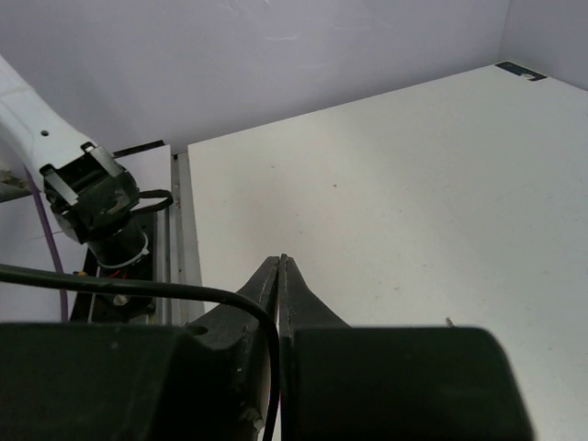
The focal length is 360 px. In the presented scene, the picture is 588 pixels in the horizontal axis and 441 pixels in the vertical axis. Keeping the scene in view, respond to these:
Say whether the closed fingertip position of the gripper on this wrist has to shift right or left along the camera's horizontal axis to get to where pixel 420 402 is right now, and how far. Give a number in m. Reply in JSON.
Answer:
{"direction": "right", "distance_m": 0.017}

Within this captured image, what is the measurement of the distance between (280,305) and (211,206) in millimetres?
459

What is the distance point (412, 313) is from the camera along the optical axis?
0.355 m

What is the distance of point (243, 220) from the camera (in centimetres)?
50.0

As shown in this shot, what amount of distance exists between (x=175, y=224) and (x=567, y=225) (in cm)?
50.5

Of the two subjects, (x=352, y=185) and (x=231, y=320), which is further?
(x=352, y=185)

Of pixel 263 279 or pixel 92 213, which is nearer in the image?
pixel 263 279

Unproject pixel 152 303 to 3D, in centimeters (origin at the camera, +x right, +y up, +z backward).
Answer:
(-16.1, -8.8, -40.5)

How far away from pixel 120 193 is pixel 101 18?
35.4cm

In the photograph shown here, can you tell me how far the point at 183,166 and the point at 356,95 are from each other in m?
0.383

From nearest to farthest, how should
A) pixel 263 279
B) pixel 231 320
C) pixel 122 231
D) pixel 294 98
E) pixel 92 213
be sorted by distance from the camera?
pixel 231 320, pixel 263 279, pixel 92 213, pixel 122 231, pixel 294 98

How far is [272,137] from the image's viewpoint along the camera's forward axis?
2.180 feet

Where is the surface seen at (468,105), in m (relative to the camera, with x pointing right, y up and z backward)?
(0.314, 0.219, -0.645)

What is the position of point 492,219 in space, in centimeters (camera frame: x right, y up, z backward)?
(24.0, 0.8, -43.2)

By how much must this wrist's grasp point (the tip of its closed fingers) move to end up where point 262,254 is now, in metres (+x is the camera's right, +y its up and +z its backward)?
(-0.033, -0.018, -0.297)

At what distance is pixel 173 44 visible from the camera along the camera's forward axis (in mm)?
603

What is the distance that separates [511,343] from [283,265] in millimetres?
283

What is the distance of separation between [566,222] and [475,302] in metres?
0.167

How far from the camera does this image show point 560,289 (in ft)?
1.145

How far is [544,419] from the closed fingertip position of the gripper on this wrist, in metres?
0.265

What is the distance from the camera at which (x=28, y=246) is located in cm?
52.9

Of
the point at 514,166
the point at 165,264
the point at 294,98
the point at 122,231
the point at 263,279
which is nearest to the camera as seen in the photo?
the point at 263,279

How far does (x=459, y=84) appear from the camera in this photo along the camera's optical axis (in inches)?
27.92

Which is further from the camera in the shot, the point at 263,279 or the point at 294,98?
the point at 294,98

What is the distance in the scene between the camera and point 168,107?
26.25 inches

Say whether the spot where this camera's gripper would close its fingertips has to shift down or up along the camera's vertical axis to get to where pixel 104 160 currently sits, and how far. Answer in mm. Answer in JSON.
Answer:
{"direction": "up", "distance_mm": 85}

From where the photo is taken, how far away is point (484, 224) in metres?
0.427
